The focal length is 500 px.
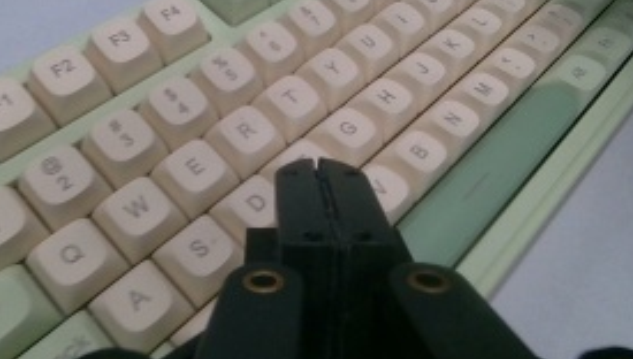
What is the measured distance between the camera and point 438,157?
0.148 metres

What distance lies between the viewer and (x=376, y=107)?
6.11 inches

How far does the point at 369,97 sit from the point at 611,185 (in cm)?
10.2

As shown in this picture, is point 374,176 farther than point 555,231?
No

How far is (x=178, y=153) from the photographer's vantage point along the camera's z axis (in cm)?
13.2

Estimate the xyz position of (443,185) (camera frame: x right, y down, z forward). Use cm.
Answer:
(3.6, 0.2, 14.8)

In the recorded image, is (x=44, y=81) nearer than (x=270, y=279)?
No

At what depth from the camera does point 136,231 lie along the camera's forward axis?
0.119 metres

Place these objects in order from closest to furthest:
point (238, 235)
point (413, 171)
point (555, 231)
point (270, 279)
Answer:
point (270, 279) → point (238, 235) → point (413, 171) → point (555, 231)

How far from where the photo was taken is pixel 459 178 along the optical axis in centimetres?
14.8

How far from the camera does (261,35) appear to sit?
0.157 m

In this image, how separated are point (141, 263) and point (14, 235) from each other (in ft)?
0.098

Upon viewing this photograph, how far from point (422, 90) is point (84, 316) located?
119 millimetres

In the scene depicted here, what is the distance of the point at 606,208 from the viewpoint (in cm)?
18.7

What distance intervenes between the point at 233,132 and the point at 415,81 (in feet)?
0.207

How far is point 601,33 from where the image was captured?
0.649 feet

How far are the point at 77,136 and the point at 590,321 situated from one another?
0.530 feet

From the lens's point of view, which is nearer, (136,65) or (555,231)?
(136,65)

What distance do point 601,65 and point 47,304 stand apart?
0.634ft

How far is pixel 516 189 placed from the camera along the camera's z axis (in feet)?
0.513

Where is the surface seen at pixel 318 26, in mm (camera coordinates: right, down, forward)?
(0, -51, 166)

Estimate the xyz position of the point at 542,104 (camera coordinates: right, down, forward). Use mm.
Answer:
(73, -25, 172)

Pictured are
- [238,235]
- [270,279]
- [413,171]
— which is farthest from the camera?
[413,171]
